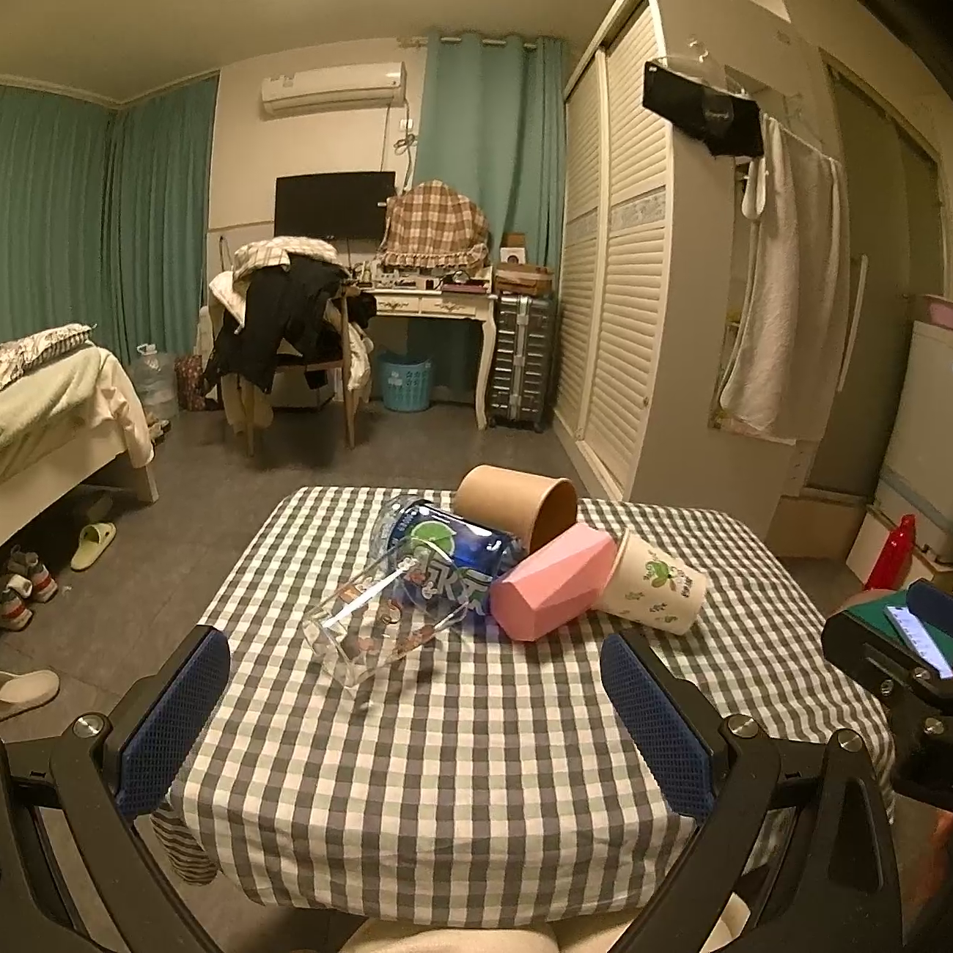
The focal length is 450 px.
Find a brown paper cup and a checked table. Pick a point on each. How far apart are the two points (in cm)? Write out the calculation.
Brown paper cup: pixel (516, 506), depth ≈ 35.8 cm
Checked table: pixel (432, 734), depth ≈ 24.4 cm
Difference across the image ≈ 15.2 cm
Depth difference = 35.8 - 24.4 = 11.4 cm
Distance = sqrt(difference across the image^2 + depth difference^2) = sqrt(15.2^2 + 11.4^2) = 19.0 cm
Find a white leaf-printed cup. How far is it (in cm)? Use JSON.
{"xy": [652, 587], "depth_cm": 29.6}
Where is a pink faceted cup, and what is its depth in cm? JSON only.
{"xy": [553, 583], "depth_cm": 30.0}
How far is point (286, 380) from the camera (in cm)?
228.6
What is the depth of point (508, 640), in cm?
31.6
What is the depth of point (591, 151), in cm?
151.7
